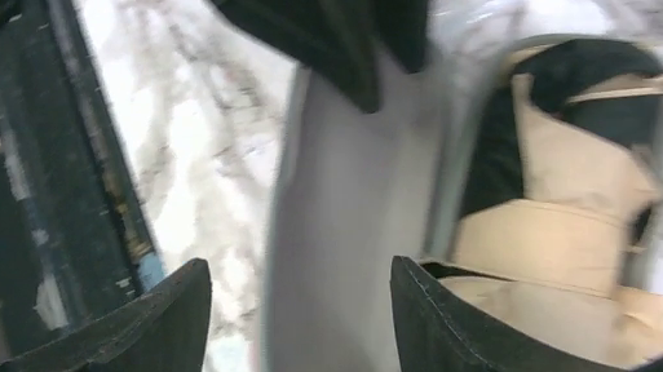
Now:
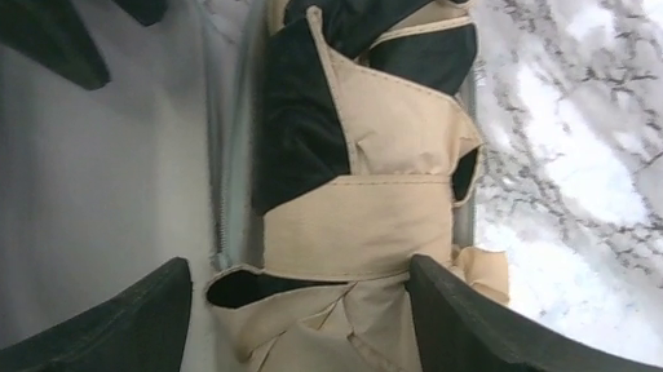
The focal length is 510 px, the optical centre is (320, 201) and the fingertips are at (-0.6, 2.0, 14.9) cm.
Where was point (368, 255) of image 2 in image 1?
[532, 264]
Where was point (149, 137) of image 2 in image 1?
[391, 155]
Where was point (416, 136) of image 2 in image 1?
[591, 179]
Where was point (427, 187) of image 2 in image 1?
[594, 223]
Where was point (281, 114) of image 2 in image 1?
[482, 149]
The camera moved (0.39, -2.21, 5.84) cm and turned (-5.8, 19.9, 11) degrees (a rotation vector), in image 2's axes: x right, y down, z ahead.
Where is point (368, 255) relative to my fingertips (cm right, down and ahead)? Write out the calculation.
Same point in image 1: (532, 264)
Lens distortion: small
Without the rotation = (532, 264) rotated by (5.8, -19.9, -11) degrees = (347, 187)
Disparity in y = 187 - 255 = -68 px
Pixels from centre = 187 - 201 = -14 px
Depth = (focal length * move down - pixels from centre * move ahead) / disparity = (510 * (-2.21) - (-14) * 5.84) / (-68) = (-1127.1 - (-81.76)) / (-68) = -1045.34 / (-68) = 15.4 cm
Right of the camera = (x - centre x) * depth / focal length = (368 - 320) * 15.4 / 510 = 1.4 cm
Down from the camera = (y - centre y) * depth / focal length = (255 - 201) * 15.4 / 510 = 1.6 cm
Offset = (right, down, depth) - fingertips = (1.4, 1.6, 15.4) - (-0.6, 2.0, 14.9) = (2.0, -0.4, 0.5) cm
If I closed now, would that point be between the fingertips? maybe
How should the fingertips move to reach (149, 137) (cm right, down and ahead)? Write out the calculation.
Same point in image 1: (391, 155)
Lens distortion: small
Without the rotation = (391, 155) rotated by (5.8, -19.9, -11) degrees = (197, 105)
Disparity in x = 197 - 149 = 48 px
Pixels from centre = 197 - 320 = -123 px
Depth = (focal length * move right - pixels from centre * move ahead) / disparity = (510 * 0.39 - (-123) * 5.84) / 48 = (198.9 - (-718.32)) / 48 = 917.22 / 48 = 19.1 cm
Right of the camera = (x - centre x) * depth / focal length = (149 - 320) * 19.1 / 510 = -6.4 cm
Down from the camera = (y - centre y) * depth / focal length = (137 - 201) * 19.1 / 510 = -2.4 cm
Offset = (right, down, depth) - fingertips = (-6.4, -2.4, 19.1) - (-0.6, 2.0, 14.9) = (-5.8, -4.4, 4.2) cm
If I closed now, would that point be between the fingertips? no
